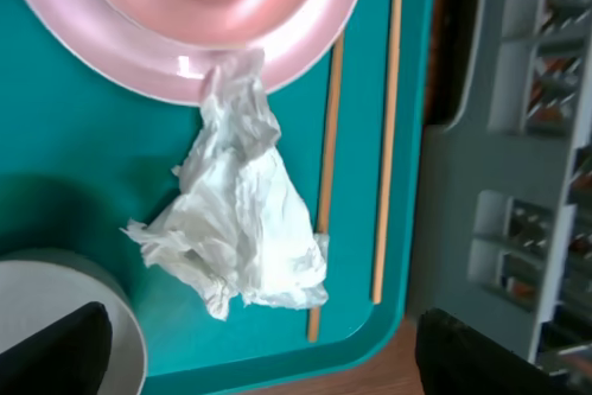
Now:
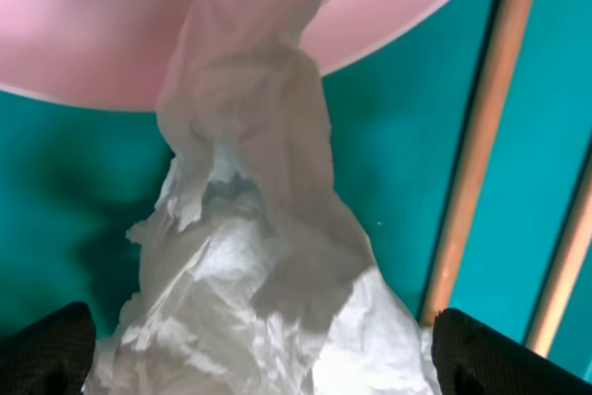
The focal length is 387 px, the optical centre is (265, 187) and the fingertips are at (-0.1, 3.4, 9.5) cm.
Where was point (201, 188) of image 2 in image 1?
[213, 142]
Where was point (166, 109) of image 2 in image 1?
[206, 104]
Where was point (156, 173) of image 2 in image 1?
[181, 142]
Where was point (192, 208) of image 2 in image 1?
[209, 150]
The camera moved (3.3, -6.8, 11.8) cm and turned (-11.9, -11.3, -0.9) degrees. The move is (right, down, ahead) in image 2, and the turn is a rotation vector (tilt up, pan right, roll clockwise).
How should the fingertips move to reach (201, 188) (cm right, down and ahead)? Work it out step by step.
Same point in image 1: (213, 142)
Lens distortion: small
Corrected for the turn = (213, 142) rotated by (11.9, 11.3, 0.9) degrees = (291, 57)
Parallax in y = 57 - 188 = -131 px
Pixels from centre = 57 - 187 = -130 px
Depth = (focal length * move down - pixels from centre * move ahead) / parallax = (387 * (-6.8) - (-130) * 11.8) / (-131) = (-2631.6 - (-1534)) / (-131) = -1097.6 / (-131) = 8.4 cm
Right of the camera = (x - centre x) * depth / focal length = (201 - 265) * 8.4 / 387 = -1.4 cm
Down from the camera = (y - centre y) * depth / focal length = (188 - 187) * 8.4 / 387 = 0.0 cm
Offset = (right, down, depth) - fingertips = (-1.4, 0.0, 8.4) - (-0.1, 3.4, 9.5) = (-1.3, -3.4, -1.1) cm
Is that point where the fingertips would close? no
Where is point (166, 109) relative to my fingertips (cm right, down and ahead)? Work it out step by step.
Same point in image 1: (206, 104)
Lens distortion: small
Corrected for the turn = (206, 104) rotated by (11.9, 11.3, 0.9) degrees = (284, 15)
Parallax in x = 284 - 166 = 118 px
Pixels from centre = 284 - 265 = 19 px
Depth = (focal length * move right - pixels from centre * move ahead) / parallax = (387 * 3.3 - 19 * 11.8) / 118 = (1277.1 - 224.2) / 118 = 1052.9 / 118 = 8.9 cm
Right of the camera = (x - centre x) * depth / focal length = (166 - 265) * 8.9 / 387 = -2.3 cm
Down from the camera = (y - centre y) * depth / focal length = (109 - 187) * 8.9 / 387 = -1.8 cm
Offset = (right, down, depth) - fingertips = (-2.3, -1.8, 8.9) - (-0.1, 3.4, 9.5) = (-2.2, -5.2, -0.6) cm
Is that point where the fingertips would close? no
